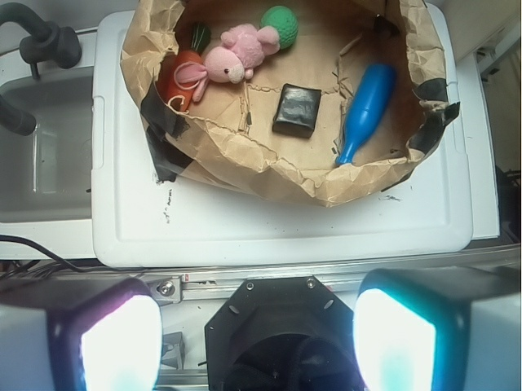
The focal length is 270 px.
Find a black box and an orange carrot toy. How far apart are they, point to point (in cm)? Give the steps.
Black box: pixel (297, 108), depth ≈ 26.8 cm
Orange carrot toy: pixel (188, 59), depth ≈ 26.7 cm
Difference across the image ≈ 12.0 cm
Depth difference = 26.8 − 26.7 = 0.1 cm
Total distance = √(difference across the image² + depth difference²) = √(12.0² + 0.1²) = 12.0 cm
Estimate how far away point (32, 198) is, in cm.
29.7
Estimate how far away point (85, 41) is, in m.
0.307
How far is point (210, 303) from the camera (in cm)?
27.8
